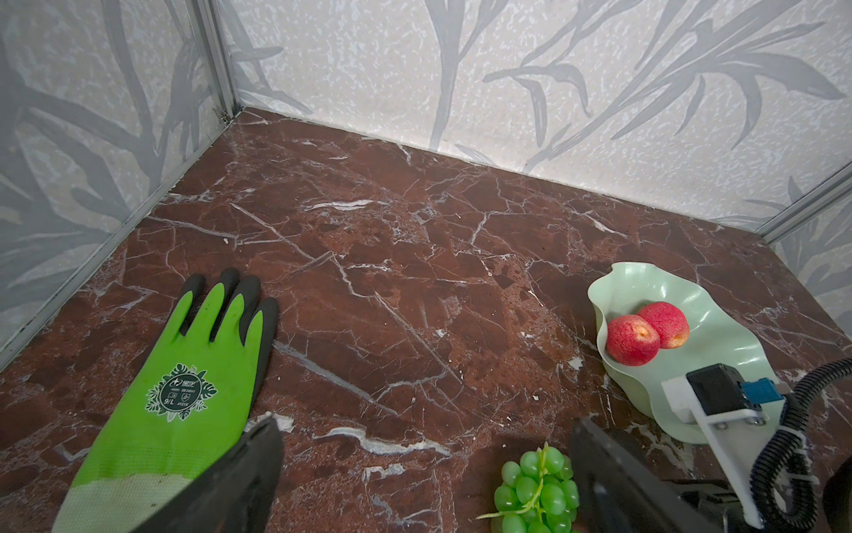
claw tip to the green glove seen at x=175, y=423 distance: 25.4 cm
gap fingertips the fruit bowl seen at x=637, y=284: 43.0 cm
